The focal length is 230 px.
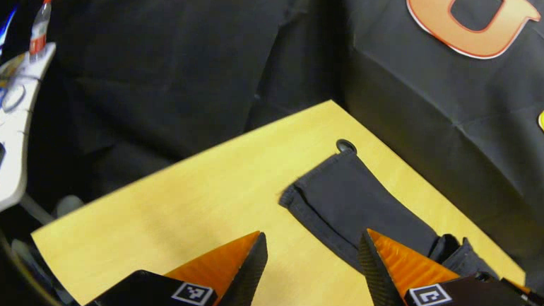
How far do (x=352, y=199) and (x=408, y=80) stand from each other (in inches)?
13.43

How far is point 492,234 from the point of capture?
0.386 meters

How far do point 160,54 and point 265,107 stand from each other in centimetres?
39.4

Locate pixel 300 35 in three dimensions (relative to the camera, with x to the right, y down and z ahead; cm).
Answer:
(6.5, -37.7, 56.0)

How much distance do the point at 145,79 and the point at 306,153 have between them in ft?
1.568

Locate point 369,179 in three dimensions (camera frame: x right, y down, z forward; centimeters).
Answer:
(19.1, 6.2, 41.2)

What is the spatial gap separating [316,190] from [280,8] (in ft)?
1.690

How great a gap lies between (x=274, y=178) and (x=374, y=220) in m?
0.190

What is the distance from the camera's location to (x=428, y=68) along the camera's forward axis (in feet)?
1.264

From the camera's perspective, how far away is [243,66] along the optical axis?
59.3 cm

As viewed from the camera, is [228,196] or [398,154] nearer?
[228,196]

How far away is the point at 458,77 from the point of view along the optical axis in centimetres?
34.4

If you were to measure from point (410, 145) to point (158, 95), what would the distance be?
704 mm

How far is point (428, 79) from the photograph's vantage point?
1.299 feet

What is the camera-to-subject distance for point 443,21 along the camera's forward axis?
0.311 metres

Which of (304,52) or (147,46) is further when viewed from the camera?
(304,52)

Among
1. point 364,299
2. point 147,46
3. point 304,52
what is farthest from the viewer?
point 304,52

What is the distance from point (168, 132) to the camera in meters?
0.676

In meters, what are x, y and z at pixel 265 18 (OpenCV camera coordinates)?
(-0.036, -0.394, 0.493)

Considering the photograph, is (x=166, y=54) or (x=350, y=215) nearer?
(x=350, y=215)

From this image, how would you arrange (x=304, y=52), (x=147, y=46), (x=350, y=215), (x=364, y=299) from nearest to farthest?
(x=364, y=299)
(x=350, y=215)
(x=147, y=46)
(x=304, y=52)

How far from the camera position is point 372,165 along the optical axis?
1.541 ft

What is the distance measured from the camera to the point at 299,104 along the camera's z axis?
2.283 ft
